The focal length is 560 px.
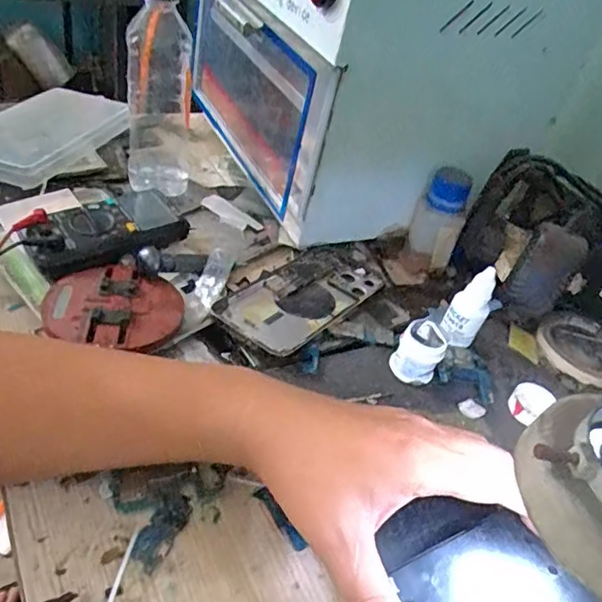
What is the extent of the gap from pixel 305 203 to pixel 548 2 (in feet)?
0.847

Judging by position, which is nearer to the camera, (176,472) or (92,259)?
(176,472)

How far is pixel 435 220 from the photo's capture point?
0.539 metres

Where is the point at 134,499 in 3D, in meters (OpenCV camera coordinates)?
(-0.100, 0.119, 0.335)

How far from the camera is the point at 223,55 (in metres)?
0.557

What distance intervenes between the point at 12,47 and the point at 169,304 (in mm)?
1894

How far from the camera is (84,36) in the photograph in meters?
1.592

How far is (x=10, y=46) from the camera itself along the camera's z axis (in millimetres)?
1846

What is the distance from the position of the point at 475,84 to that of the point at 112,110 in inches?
14.35

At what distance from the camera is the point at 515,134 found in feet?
1.810

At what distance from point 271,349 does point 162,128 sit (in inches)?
14.95

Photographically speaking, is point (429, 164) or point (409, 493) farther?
point (429, 164)

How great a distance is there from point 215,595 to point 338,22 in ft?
1.240

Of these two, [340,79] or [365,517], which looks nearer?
[365,517]

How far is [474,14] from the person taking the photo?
43.8cm

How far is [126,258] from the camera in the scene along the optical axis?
0.445 meters

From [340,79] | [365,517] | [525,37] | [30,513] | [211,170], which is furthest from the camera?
[211,170]

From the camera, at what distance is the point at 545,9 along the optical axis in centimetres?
46.6

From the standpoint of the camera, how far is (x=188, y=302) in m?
0.430

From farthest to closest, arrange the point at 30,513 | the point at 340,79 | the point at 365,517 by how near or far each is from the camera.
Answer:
the point at 340,79, the point at 30,513, the point at 365,517

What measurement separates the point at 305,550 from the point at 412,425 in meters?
0.102

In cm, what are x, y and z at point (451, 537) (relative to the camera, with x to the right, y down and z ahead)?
(8.5, 13.4, 31.7)

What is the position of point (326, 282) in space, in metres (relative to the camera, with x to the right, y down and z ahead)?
(0.023, -0.016, 0.489)
